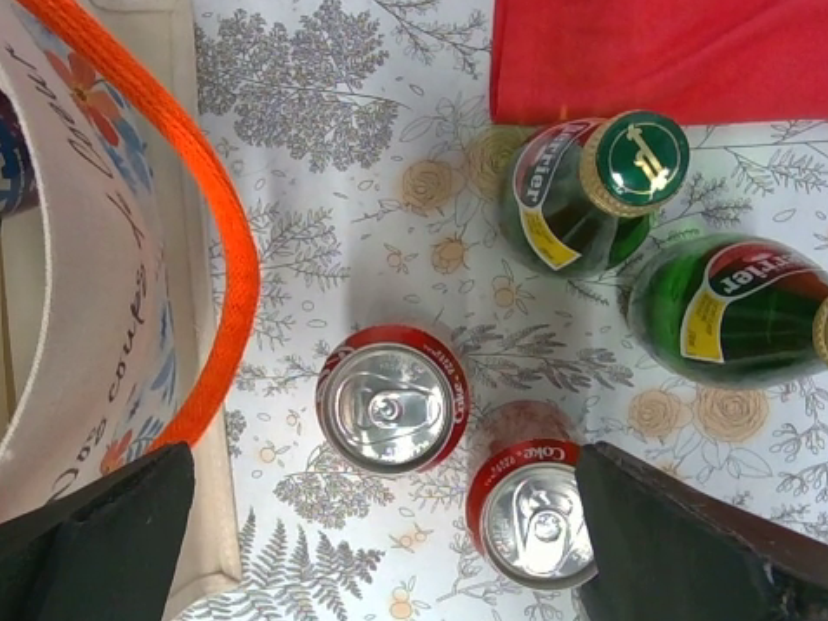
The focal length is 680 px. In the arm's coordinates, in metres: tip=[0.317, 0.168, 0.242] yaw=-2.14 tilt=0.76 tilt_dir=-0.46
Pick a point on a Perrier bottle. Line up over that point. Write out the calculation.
Perrier bottle: at (731, 309)
Going straight down, the gripper lands at: (423, 379)
Gap right in the picture ≈ 0.112 m
Gap up in the picture ≈ 0.028 m
Picture right, in the arm's axes = (cos(yaw), sin(yaw)) = (cos(-2.14), sin(-2.14)) = (-0.539, -0.842)
Picture up, in the arm's axes = (-sin(yaw), cos(yaw)) = (0.842, -0.539)
Move = gap right × picture right + gap up × picture up = 0.112 × (-0.539, -0.842) + 0.028 × (0.842, -0.539) = (-0.037, -0.109) m
Goal = tip + move = (0.317, 0.168) + (-0.037, -0.109) = (0.280, 0.059) m
Length of the move = √((-0.037)² + (-0.109)²) = 0.115 m
Lined up to begin with (within 0.02 m)? 0.115 ≥ 0.02, so no
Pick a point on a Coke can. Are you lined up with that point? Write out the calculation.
Coke can: at (391, 387)
Going straight down, the gripper lands at: (423, 379)
Gap right in the picture ≈ -0.012 m
Gap up in the picture ≈ -0.003 m
Picture right, in the arm's axes = (cos(yaw), sin(yaw)) = (cos(-2.14), sin(-2.14)) = (-0.539, -0.842)
Picture up, in the arm's axes = (-sin(yaw), cos(yaw)) = (0.842, -0.539)
Move = gap right × picture right + gap up × picture up = -0.012 × (-0.539, -0.842) + (-0.003) × (0.842, -0.539) = (0.004, 0.012) m
Goal = tip + move = (0.317, 0.168) + (0.004, 0.012) = (0.321, 0.180) m
Length of the move = √(0.004² + 0.012²) = 0.013 m
Lined up (within 0.02 m)? 0.013 < 0.02, so yes
